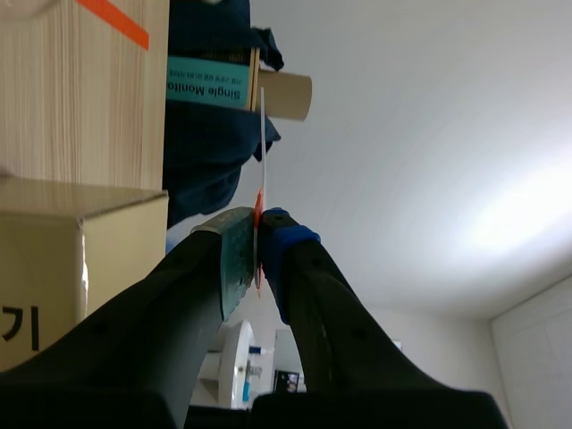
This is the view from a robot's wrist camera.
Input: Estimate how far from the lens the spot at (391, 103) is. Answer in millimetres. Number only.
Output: 1115
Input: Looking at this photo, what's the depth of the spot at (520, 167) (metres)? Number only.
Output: 1.26
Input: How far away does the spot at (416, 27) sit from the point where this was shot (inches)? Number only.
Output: 37
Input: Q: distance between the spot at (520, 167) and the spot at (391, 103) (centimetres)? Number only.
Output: 57
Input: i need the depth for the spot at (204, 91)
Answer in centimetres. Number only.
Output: 54
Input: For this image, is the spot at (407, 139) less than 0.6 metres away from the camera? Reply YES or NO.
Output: NO.
